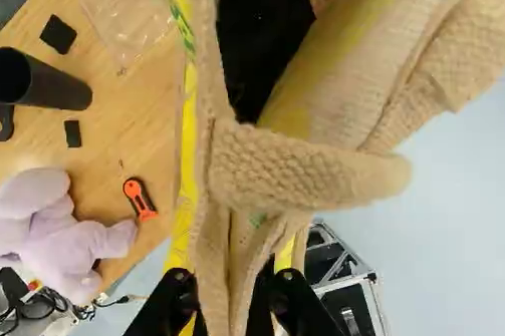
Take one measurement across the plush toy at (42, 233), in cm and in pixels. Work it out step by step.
True span ~ 19.4 cm
Opposite edges: (28, 269), (66, 174)
Apparent span = sqrt((66 - 28)**2 + (269 - 174)**2) = 102 px
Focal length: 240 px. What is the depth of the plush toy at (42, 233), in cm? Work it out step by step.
Depth = focal length * true span / apparent span = 240 * 19.4 / 102 = 45.6 cm
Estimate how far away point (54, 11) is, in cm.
50.9
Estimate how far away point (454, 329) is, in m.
1.28
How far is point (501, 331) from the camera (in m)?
1.27
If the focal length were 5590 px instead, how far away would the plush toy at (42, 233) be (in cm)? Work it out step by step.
Depth = focal length * true span / apparent span = 5590 * 19.4 / 102 = 1063.2 cm
